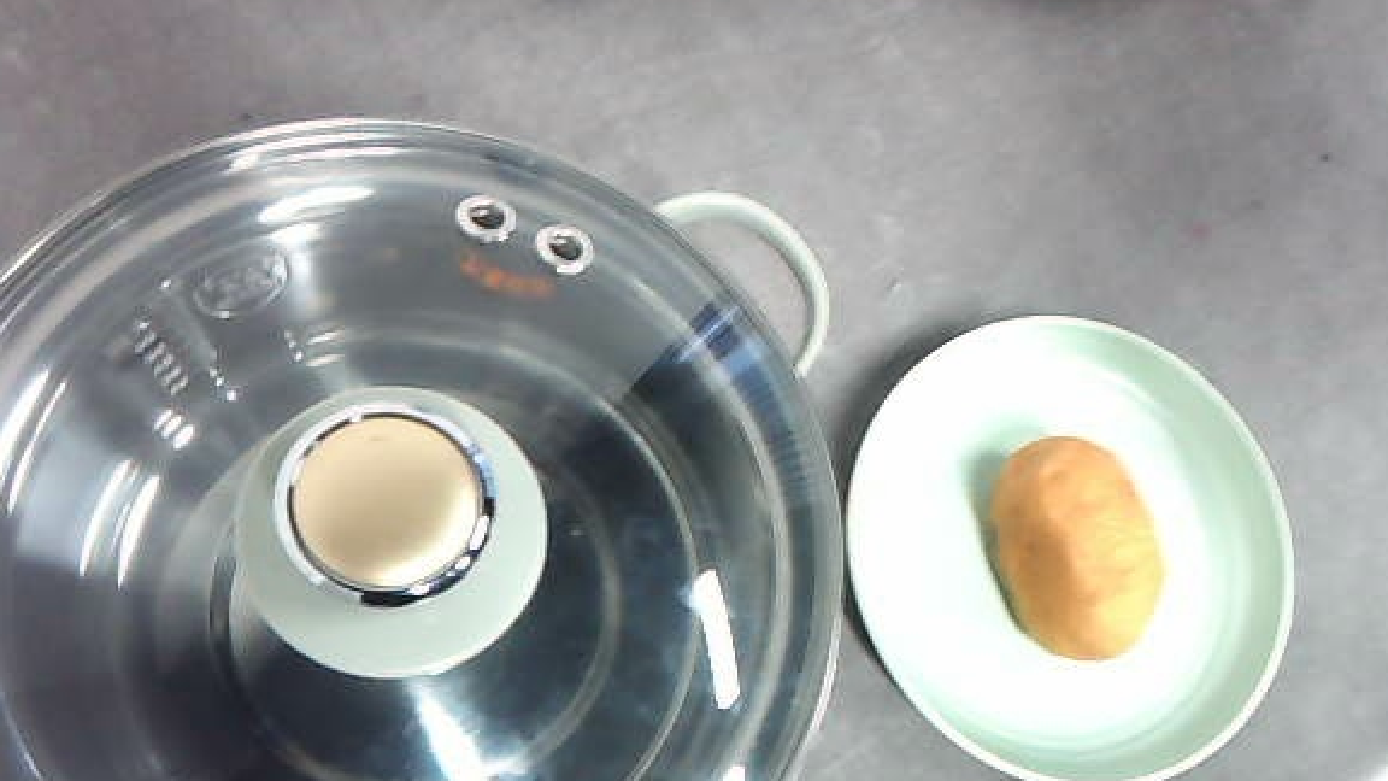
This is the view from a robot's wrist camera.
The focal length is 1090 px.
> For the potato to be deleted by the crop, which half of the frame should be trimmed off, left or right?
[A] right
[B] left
A
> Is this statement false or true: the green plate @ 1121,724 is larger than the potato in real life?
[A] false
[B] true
B
